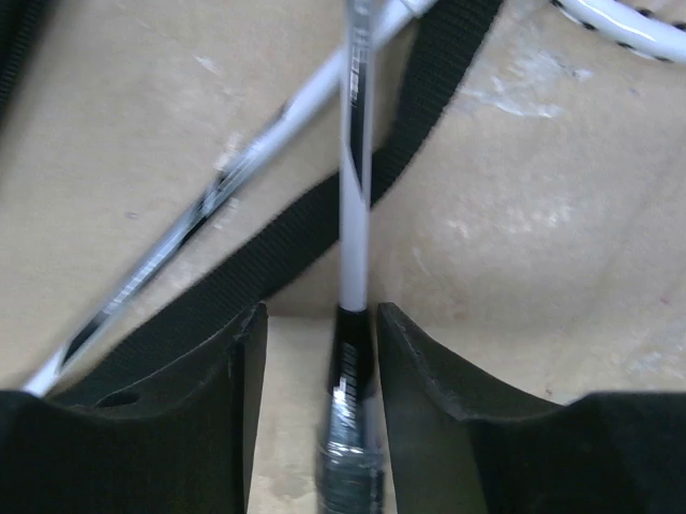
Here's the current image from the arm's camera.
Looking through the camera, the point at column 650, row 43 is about 11.4 cm away.
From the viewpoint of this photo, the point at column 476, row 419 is 5.5 cm away.
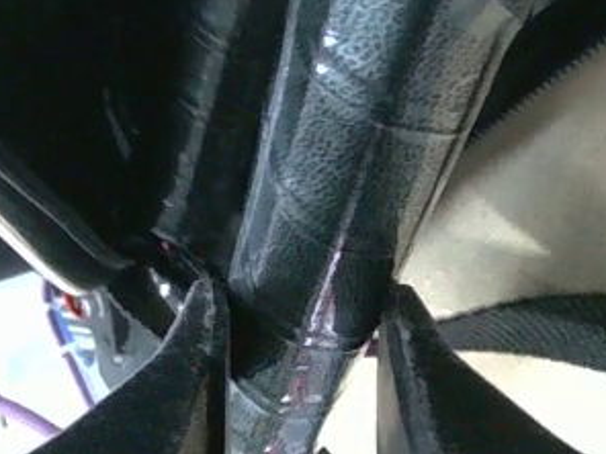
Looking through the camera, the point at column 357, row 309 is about 12.5 cm away.
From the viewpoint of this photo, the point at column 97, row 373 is 51.0 cm away.
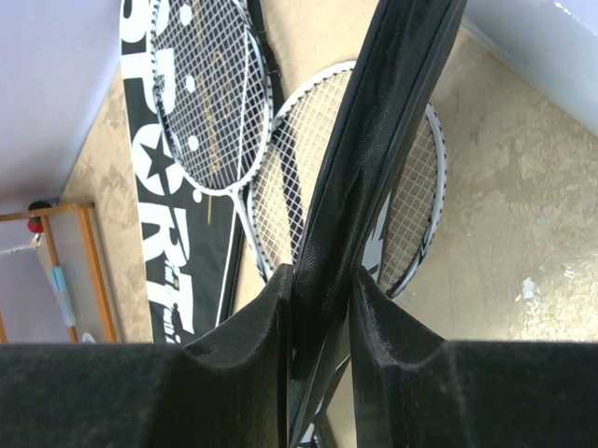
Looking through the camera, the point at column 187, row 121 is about 48.5 cm away.
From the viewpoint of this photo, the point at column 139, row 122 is 54.5 cm away.
